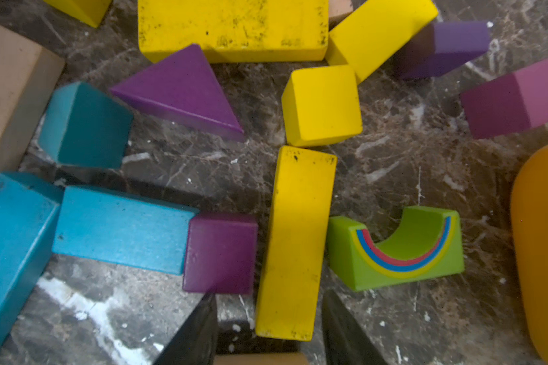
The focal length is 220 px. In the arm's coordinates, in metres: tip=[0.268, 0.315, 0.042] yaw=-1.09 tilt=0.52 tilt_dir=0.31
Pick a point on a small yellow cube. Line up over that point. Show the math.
Small yellow cube: at (319, 100)
Spot straight below the gripper: (267, 286)
Error right in the image: about 0.022 m
Error up in the image: about 0.082 m
Image right, in the arm's axes = (cos(yaw), sin(yaw)) = (cos(-1.09), sin(-1.09)) = (0.462, -0.887)
Image up, in the arm's axes = (-sin(yaw), cos(yaw)) = (0.887, 0.462)
Move = error right * image right + error up * image up = 0.022 * (0.462, -0.887) + 0.082 * (0.887, 0.462) = (0.083, 0.018) m
New position = tip + move = (0.268, 0.315) + (0.083, 0.018) = (0.351, 0.333) m
Distance to move = sqrt(0.083^2 + 0.018^2) = 0.085 m
Lined up to begin with (within 0.02 m)? 0.085 >= 0.02, so no
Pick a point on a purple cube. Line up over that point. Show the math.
Purple cube: at (222, 234)
Spot straight below the gripper: (267, 286)
Error right in the image: about -0.021 m
Error up in the image: about 0.028 m
Image right, in the arm's axes = (cos(yaw), sin(yaw)) = (cos(-1.09), sin(-1.09)) = (0.462, -0.887)
Image up, in the arm's axes = (-sin(yaw), cos(yaw)) = (0.887, 0.462)
Move = error right * image right + error up * image up = -0.021 * (0.462, -0.887) + 0.028 * (0.887, 0.462) = (0.015, 0.032) m
New position = tip + move = (0.268, 0.315) + (0.015, 0.032) = (0.283, 0.347) m
Distance to move = sqrt(0.015^2 + 0.032^2) = 0.035 m
Lined up to begin with (within 0.02 m)? 0.035 >= 0.02, so no
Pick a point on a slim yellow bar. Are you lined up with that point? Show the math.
Slim yellow bar: at (306, 169)
Spot straight below the gripper: (267, 286)
Error right in the image: about 0.020 m
Error up in the image: about 0.055 m
Image right, in the arm's axes = (cos(yaw), sin(yaw)) = (cos(-1.09), sin(-1.09)) = (0.462, -0.887)
Image up, in the arm's axes = (-sin(yaw), cos(yaw)) = (0.887, 0.462)
Move = error right * image right + error up * image up = 0.020 * (0.462, -0.887) + 0.055 * (0.887, 0.462) = (0.058, 0.008) m
New position = tip + move = (0.268, 0.315) + (0.058, 0.008) = (0.326, 0.323) m
Distance to move = sqrt(0.058^2 + 0.008^2) = 0.059 m
Lined up (within 0.02 m)? 0.059 >= 0.02, so no
